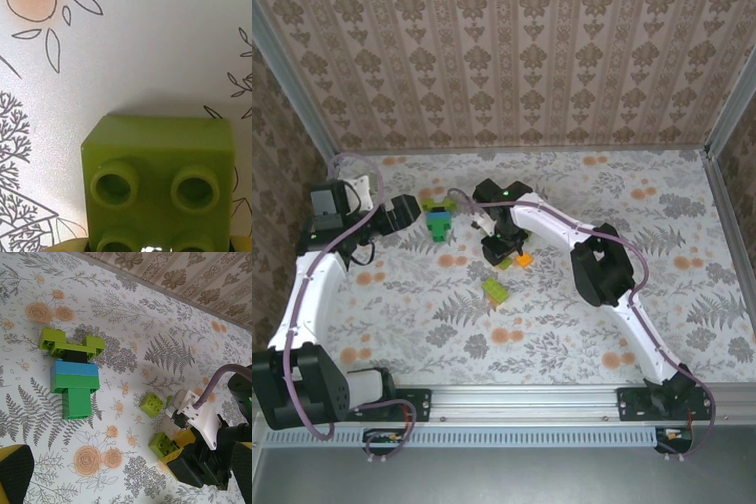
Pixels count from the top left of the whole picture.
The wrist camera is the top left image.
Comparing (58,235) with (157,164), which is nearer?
(157,164)

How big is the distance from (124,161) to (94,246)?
0.075ft

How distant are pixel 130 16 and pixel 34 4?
0.02 metres

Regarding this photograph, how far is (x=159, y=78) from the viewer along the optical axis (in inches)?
3.44

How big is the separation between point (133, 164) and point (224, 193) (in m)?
0.02

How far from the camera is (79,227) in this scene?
10.7cm

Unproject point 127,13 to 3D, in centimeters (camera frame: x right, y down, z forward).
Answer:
(0.0, -2.6, 8.4)

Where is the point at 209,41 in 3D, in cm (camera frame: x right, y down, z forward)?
(1.9, -1.9, 8.2)

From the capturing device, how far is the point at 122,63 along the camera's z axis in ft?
0.29

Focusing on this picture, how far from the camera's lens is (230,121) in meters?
0.09

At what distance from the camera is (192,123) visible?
3.36 inches

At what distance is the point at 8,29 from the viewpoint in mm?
91

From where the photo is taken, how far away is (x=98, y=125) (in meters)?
0.09

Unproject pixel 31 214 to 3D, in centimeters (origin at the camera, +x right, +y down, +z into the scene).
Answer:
(-2.7, 2.6, 10.9)

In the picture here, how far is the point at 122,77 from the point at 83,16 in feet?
0.06

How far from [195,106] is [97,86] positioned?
0.081 feet

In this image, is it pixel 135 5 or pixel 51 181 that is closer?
pixel 135 5

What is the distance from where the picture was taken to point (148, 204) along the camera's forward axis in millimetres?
78

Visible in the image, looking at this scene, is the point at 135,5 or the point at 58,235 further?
the point at 58,235

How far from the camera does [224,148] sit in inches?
2.86
